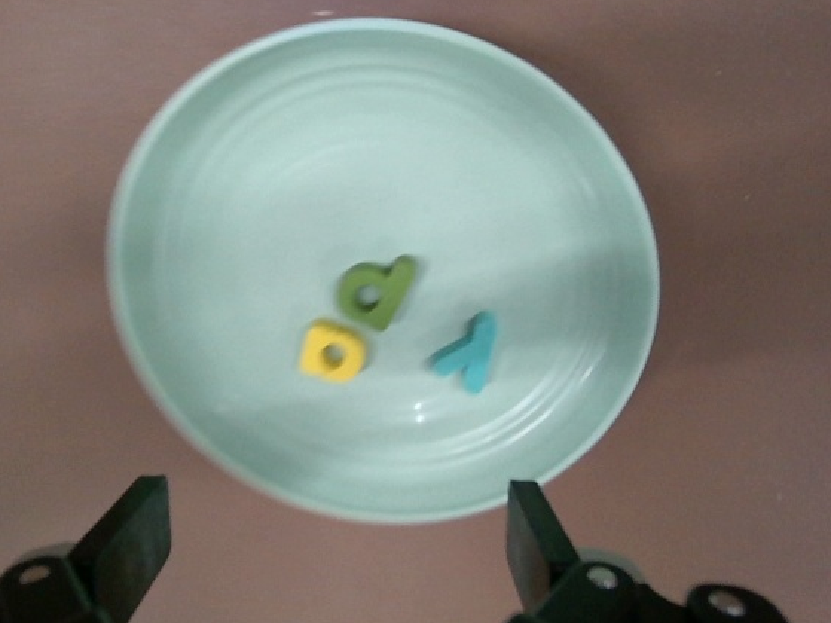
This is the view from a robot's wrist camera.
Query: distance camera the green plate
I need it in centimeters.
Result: 20.8 cm
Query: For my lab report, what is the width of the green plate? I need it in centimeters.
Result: 19.5 cm
